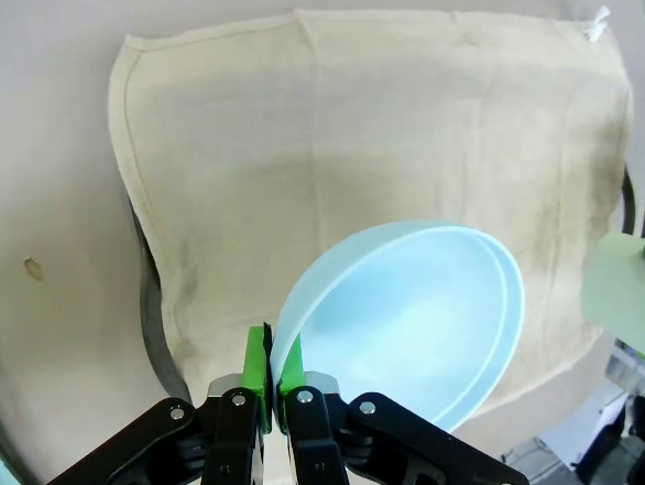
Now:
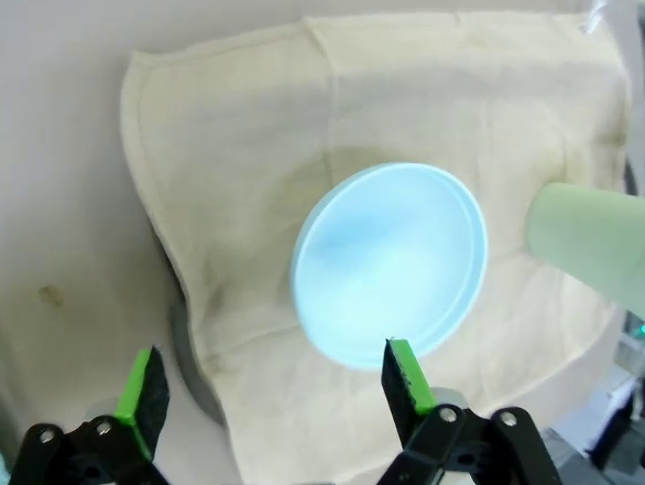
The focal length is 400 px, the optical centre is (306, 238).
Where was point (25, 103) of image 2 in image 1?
[20, 80]
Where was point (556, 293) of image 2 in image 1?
[543, 304]
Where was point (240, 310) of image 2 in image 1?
[214, 295]
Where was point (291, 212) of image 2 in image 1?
[270, 201]
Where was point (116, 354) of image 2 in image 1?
[92, 331]
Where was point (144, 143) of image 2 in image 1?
[127, 125]
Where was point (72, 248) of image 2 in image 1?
[55, 224]
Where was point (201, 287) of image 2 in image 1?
[177, 269]
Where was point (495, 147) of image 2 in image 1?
[486, 149]
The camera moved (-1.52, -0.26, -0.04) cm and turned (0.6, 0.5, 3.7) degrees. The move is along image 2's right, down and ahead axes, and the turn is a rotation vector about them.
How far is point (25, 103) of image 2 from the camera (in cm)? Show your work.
Same point in image 1: (20, 80)
Lens distortion: too large to triangulate
Depth ≈ 17.0 cm
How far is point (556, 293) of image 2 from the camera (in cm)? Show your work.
Same point in image 1: (543, 304)
Lens distortion: too large to triangulate
Depth ≈ 32.4 cm
